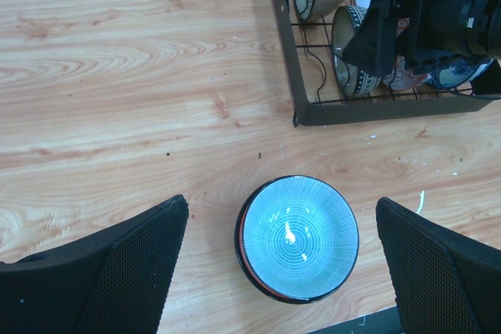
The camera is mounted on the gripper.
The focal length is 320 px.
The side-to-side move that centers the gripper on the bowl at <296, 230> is 1.4 cm right.
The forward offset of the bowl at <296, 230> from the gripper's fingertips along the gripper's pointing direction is 7.0 cm.
